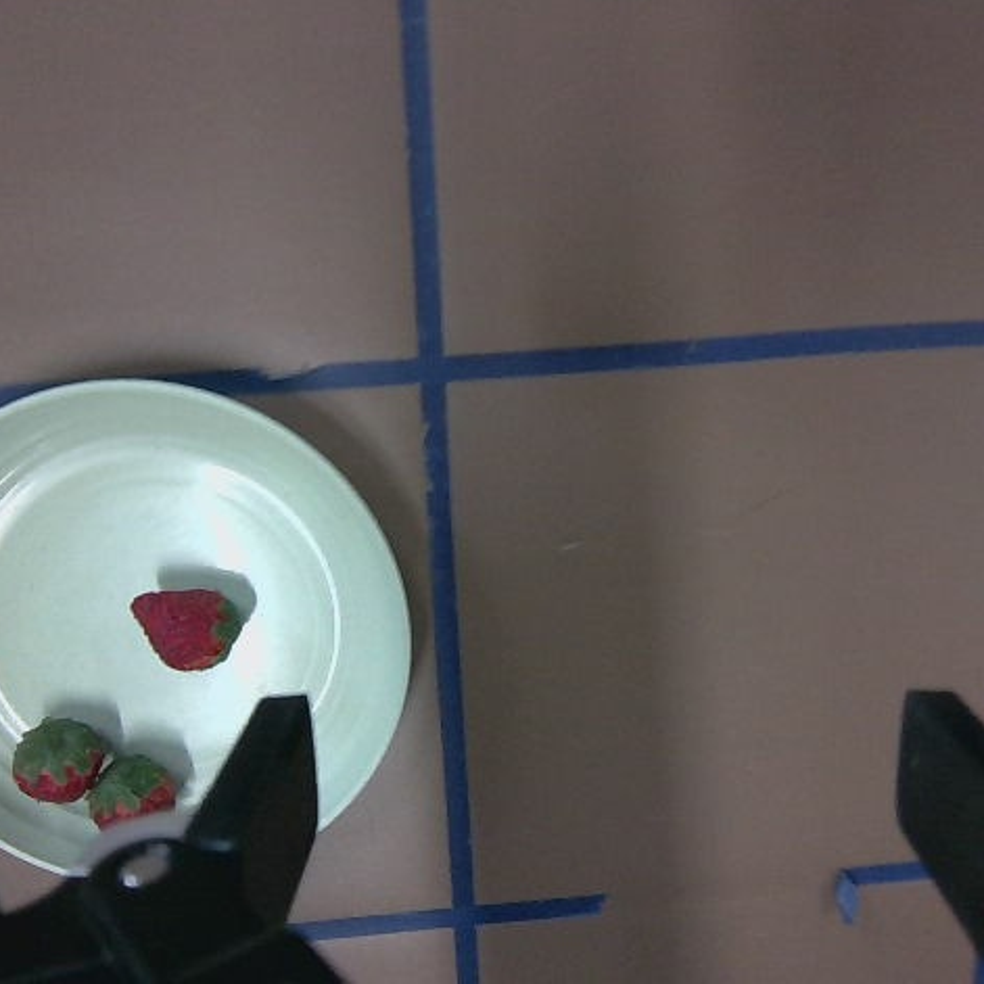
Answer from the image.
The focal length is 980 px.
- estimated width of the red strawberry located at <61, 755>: 30 mm
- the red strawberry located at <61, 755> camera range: 366 mm
